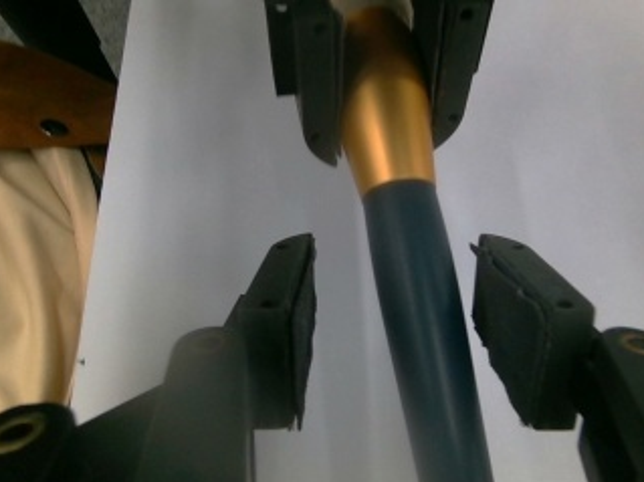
From the camera, the spot at pixel 1,115 is more distant than the spot at pixel 317,91 by 15.8 cm.
Looking through the camera, the spot at pixel 112,172 is about 18.8 cm away.
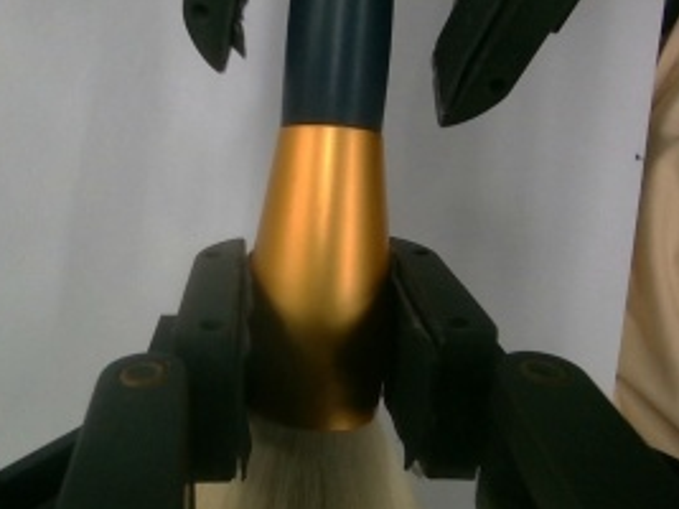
From the camera, the spot at pixel 667,192 is more distant than the spot at pixel 166,204 by 9.7 cm.
Looking through the camera, the spot at pixel 13,306 is about 14.0 cm away.
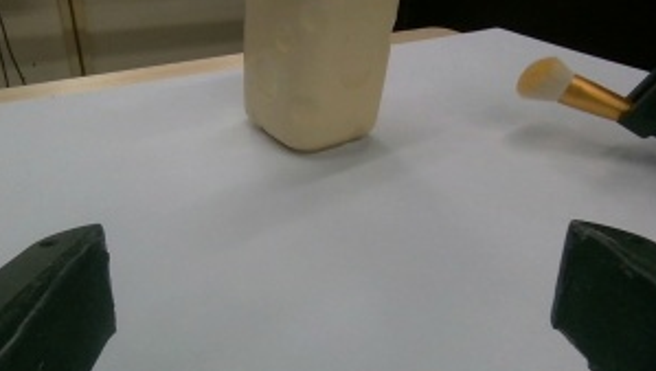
From the camera, the spot at pixel 457,14 is more distant than the spot at pixel 277,325 by 122.8 cm.
Looking through the camera, the spot at pixel 501,246 is about 26.7 cm away.
